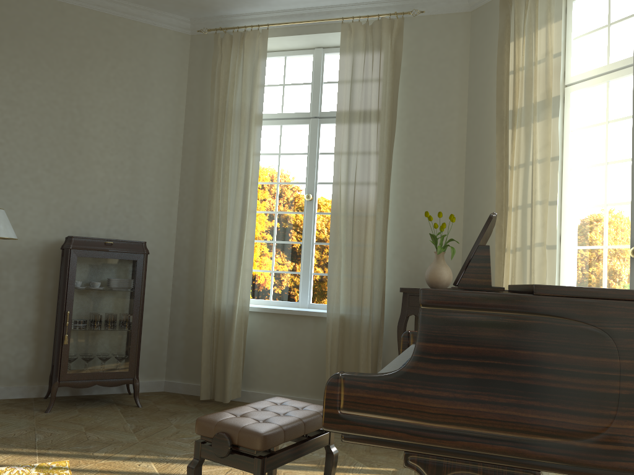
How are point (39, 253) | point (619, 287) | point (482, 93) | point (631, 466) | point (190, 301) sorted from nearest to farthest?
point (631, 466) → point (619, 287) → point (482, 93) → point (39, 253) → point (190, 301)

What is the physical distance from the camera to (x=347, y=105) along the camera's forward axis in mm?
4797

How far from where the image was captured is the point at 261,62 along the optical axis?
16.5 feet

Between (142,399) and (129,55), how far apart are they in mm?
3174

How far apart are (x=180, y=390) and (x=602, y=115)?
4.21 m

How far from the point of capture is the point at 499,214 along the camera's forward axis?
3.97 m

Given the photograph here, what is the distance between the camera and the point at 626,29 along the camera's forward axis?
3.75 metres

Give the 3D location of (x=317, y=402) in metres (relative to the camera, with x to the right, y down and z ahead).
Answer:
(0.01, 1.43, 4.75)

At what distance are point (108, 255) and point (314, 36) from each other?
8.88 feet

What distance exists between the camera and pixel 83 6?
4.99 metres

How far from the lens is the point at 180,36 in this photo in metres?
5.41

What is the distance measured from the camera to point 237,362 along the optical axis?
4815 millimetres

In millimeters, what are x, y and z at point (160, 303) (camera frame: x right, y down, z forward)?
(-1494, 628, 5227)

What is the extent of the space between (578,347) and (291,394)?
12.5 feet

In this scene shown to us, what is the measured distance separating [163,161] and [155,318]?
150 cm

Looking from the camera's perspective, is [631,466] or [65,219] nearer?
[631,466]

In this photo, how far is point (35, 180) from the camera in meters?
4.77

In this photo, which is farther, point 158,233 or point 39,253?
point 158,233

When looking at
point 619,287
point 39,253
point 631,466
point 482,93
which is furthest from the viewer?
point 39,253

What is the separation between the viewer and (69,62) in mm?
4929

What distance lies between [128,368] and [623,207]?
155 inches

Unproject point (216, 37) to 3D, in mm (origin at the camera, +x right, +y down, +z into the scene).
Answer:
(-947, -1885, 5168)
